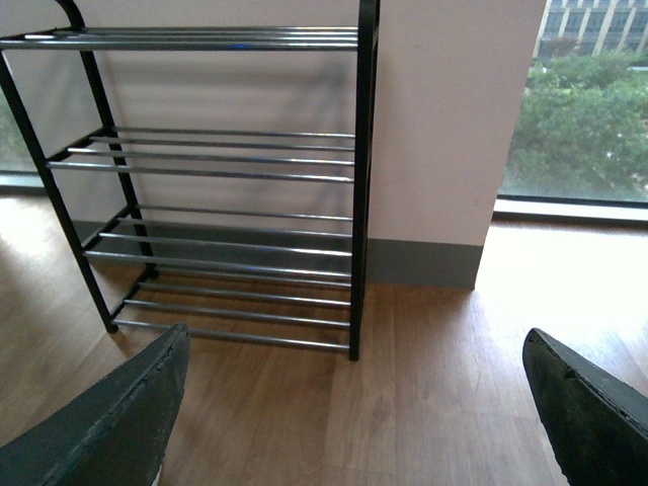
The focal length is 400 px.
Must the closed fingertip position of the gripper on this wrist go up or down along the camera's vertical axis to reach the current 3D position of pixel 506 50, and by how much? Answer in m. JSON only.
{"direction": "up", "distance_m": 0.322}

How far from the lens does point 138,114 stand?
0.732 metres

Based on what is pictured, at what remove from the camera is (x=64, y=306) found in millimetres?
844

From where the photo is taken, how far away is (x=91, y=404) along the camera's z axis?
0.226 feet

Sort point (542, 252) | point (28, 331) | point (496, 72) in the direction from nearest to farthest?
point (496, 72) < point (28, 331) < point (542, 252)

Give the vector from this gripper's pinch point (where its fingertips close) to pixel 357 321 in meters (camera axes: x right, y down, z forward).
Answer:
(0.051, 0.106, 0.602)

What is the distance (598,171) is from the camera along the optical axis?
113.2 centimetres

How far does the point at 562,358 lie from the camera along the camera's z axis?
3.33 inches

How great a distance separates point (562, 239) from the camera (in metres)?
1.076

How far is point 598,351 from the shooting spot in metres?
0.737

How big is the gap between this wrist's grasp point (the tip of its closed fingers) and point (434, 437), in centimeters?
59.2

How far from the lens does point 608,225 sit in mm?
1142

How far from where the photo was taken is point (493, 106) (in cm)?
65.4

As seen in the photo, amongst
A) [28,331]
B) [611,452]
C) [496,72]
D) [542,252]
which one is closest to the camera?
[611,452]

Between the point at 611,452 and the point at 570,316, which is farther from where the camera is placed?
the point at 570,316

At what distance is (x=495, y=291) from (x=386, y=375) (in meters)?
0.352

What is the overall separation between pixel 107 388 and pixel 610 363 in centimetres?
86.7

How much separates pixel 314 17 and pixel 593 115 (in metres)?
0.856

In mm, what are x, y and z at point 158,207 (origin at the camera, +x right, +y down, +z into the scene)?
(-356, -88, 864)

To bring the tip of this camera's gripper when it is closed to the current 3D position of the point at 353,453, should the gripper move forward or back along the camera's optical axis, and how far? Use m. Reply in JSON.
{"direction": "forward", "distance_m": 0.487}

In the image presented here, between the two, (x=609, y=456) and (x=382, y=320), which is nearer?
(x=609, y=456)

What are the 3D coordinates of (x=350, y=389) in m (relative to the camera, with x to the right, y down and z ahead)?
(0.045, 0.238, 0.677)

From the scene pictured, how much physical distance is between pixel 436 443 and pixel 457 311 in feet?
0.998

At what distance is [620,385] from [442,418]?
0.617 meters

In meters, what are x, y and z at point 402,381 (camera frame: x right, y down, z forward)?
(0.134, 0.229, 0.689)

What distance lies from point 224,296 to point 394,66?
561 mm
